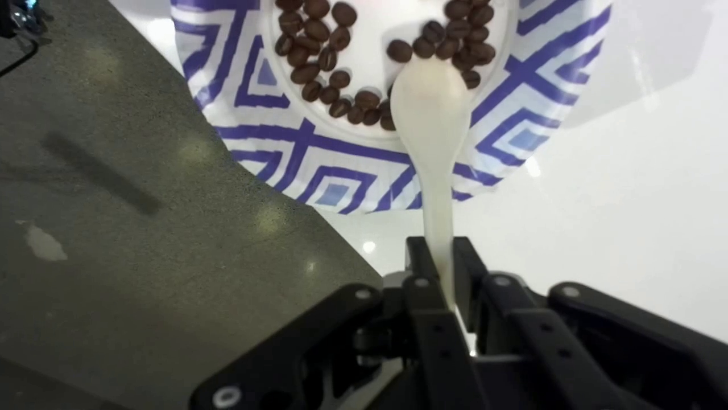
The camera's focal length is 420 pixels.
**How far does the camera sit from the bowl at (267, 134), in cm?**
18.4 cm

**Identify the one closer to the camera: the surface at (141, 93) or the pale spoon at (431, 108).**
the pale spoon at (431, 108)

**What is the depth value of the surface at (423, 182), in cm?**
17.3 cm

**Give the depth of the surface at (28, 344) relative to the camera. (Unit: cm)**
169.8 cm

**For the log: distance between the bowl at (267, 134) and the pale spoon at (431, 108), in cm?**
7.3 cm

**Compare the surface at (17, 164) with the surface at (574, 179): which one is closer to the camera?**
the surface at (574, 179)

